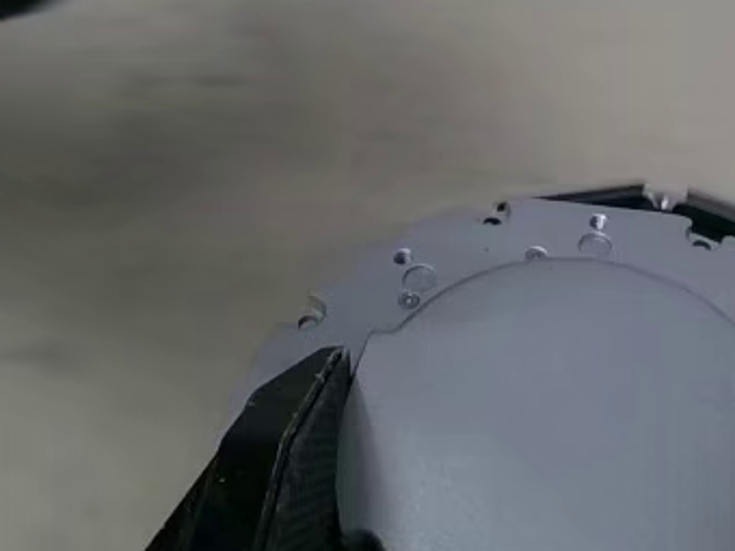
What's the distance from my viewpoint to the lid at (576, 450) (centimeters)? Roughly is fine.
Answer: 9 cm
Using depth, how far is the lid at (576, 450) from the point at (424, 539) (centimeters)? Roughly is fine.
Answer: 2 cm
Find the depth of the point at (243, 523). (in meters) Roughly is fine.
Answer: 0.07 m
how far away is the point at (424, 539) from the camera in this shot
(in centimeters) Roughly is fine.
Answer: 9 cm
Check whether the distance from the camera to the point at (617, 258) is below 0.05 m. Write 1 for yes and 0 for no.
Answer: 0
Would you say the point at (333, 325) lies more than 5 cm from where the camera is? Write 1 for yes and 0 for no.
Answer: 1
